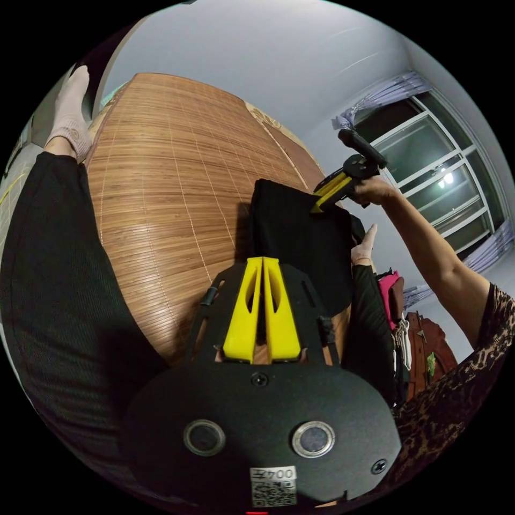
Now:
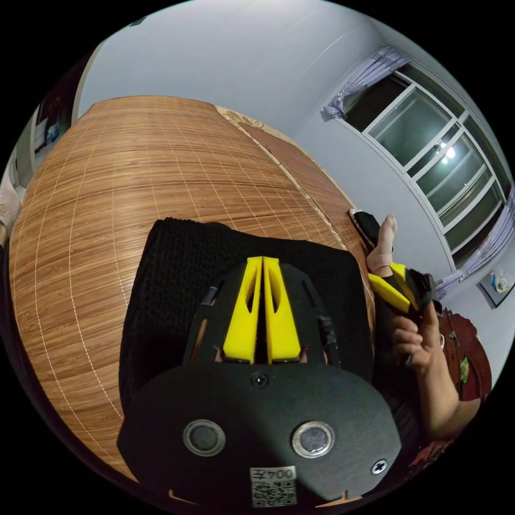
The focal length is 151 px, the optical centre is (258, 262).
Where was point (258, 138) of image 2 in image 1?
[277, 139]
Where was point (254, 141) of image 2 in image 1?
[275, 142]
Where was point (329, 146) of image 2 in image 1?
[334, 153]
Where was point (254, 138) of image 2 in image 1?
[275, 139]
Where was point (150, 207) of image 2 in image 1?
[230, 183]
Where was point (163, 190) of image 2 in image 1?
[234, 173]
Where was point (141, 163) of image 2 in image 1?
[213, 149]
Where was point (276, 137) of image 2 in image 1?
[290, 140]
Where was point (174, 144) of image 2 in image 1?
[229, 138]
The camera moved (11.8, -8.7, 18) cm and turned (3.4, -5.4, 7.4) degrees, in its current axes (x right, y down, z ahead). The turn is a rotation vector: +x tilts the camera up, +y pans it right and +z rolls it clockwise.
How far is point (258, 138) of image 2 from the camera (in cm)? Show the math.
Same point in image 1: (277, 139)
Lens distortion: too large to triangulate
Depth by eye ≈ 69.8 cm
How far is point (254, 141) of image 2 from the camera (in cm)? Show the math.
Same point in image 1: (275, 142)
Lens distortion: too large to triangulate
Depth by eye ≈ 62.4 cm
